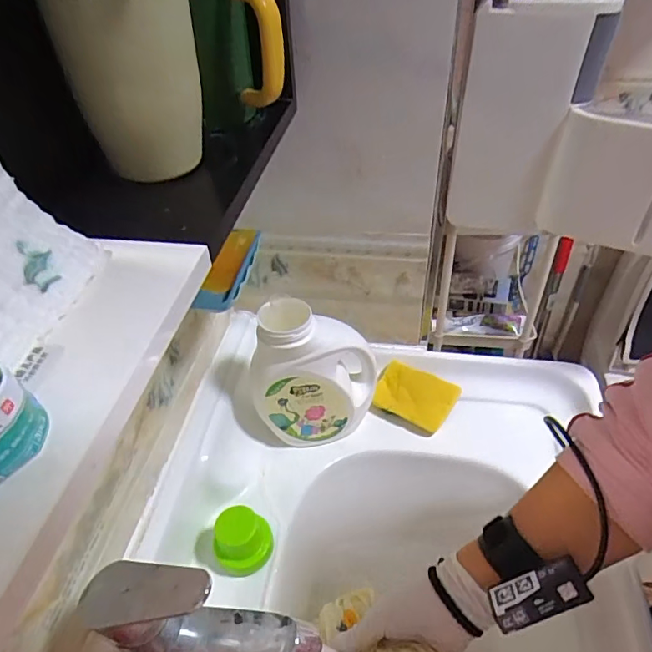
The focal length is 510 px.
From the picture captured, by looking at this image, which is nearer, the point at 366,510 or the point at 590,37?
the point at 590,37

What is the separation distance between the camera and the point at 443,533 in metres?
0.604

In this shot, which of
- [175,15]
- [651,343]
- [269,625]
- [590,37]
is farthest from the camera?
[651,343]

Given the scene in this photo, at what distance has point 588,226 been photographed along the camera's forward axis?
1.672 feet

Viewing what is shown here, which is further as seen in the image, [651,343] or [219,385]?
[651,343]

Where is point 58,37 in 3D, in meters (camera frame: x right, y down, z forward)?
(-0.144, -0.154, 0.295)

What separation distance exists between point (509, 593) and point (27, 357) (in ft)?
1.146

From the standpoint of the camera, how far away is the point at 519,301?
1.128 meters

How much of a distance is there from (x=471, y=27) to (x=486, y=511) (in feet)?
1.661

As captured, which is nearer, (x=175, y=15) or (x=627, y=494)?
(x=175, y=15)

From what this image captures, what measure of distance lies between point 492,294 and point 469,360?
1.457 feet

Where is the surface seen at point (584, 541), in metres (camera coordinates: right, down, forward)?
(0.197, 0.164, 0.365)

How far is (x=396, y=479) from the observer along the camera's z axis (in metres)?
0.613

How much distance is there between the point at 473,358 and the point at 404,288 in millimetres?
139

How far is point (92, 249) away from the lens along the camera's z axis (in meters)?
0.278

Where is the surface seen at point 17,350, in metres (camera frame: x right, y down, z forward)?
(-0.132, 0.011, 0.221)

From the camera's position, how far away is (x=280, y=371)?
0.527 m

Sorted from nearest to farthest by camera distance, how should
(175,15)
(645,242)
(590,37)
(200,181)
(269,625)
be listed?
(175,15)
(269,625)
(200,181)
(590,37)
(645,242)

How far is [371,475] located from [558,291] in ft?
3.071

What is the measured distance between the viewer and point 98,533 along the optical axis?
0.400 metres

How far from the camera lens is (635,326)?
3.459 ft

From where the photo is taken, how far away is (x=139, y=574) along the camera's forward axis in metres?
0.312

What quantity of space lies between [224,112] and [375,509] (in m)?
0.462
